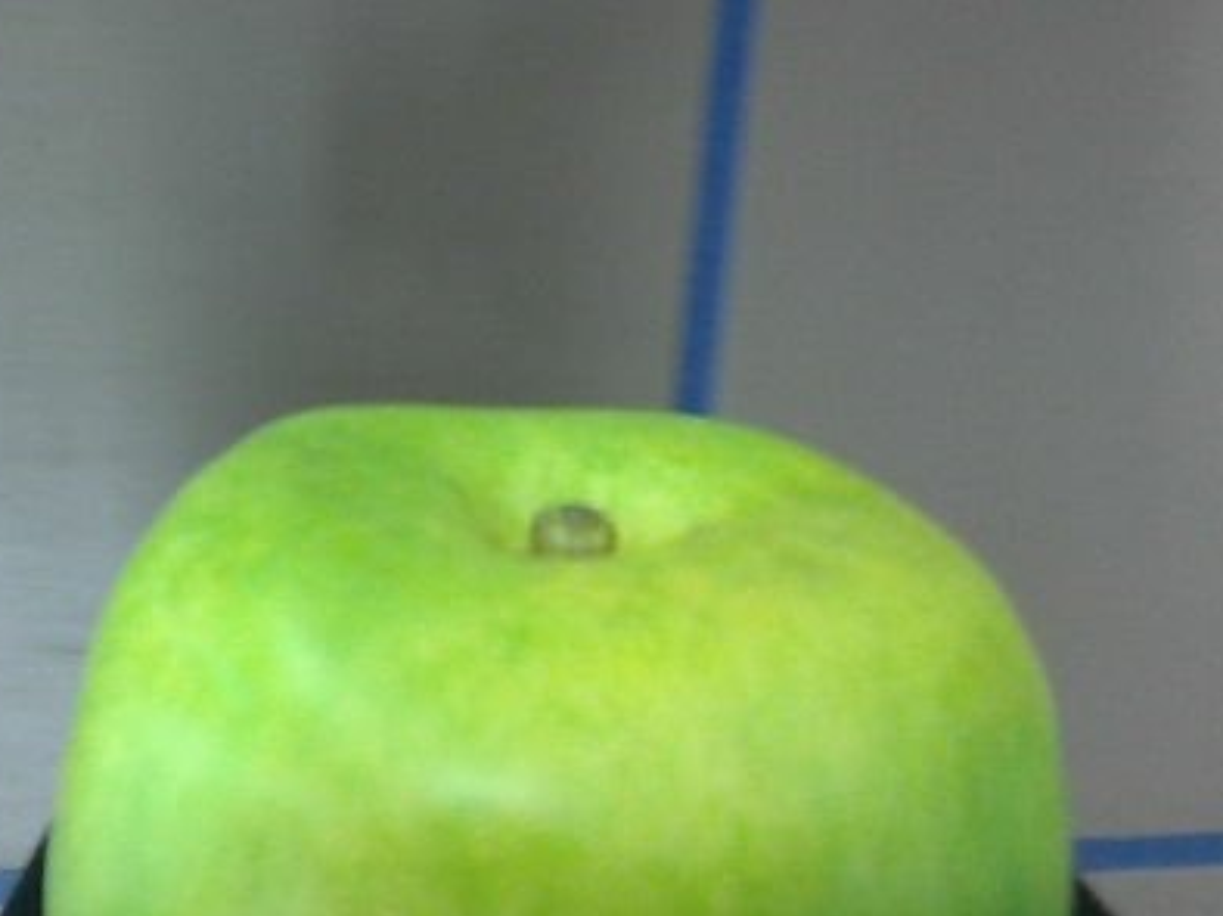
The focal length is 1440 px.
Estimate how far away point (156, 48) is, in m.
0.318
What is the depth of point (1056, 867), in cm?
13.0
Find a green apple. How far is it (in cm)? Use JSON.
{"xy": [501, 721], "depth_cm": 12.3}
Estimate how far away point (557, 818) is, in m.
0.119
